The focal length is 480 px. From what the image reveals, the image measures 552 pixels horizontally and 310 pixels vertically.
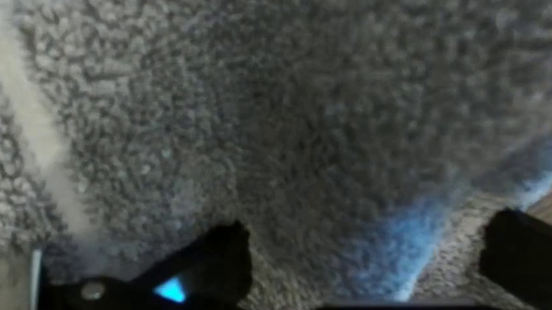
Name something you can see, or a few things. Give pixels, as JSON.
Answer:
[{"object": "cloth", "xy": [214, 71]}]

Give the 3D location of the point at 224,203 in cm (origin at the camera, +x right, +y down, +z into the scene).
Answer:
(-1.5, 1.4, 13.9)

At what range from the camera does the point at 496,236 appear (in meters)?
0.147

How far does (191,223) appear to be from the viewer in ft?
0.412

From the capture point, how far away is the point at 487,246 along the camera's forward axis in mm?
153

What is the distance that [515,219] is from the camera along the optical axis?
14.0cm

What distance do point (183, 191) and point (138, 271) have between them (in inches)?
1.06

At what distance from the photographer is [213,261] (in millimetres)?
120

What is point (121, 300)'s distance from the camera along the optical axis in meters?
0.099

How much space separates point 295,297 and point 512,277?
0.065 meters

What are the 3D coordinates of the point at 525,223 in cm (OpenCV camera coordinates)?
(6.9, 1.9, 13.4)

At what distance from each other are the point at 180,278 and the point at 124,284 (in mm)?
13

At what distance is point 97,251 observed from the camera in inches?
5.17

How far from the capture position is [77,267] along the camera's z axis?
0.102m
